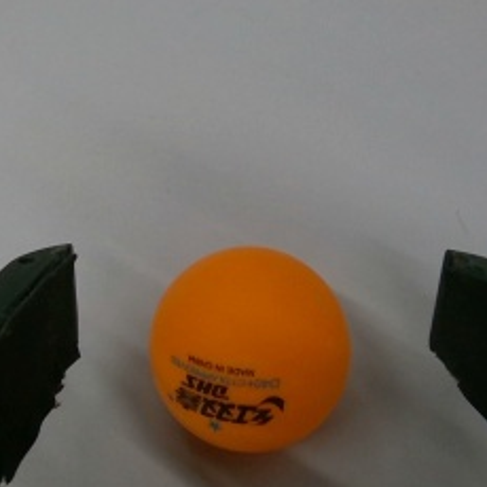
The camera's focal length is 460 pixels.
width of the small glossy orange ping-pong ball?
The small glossy orange ping-pong ball is roughly 3.7 centimeters across.
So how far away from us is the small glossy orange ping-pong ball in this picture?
Along the camera's viewing axis, the small glossy orange ping-pong ball is 7.8 centimeters out.
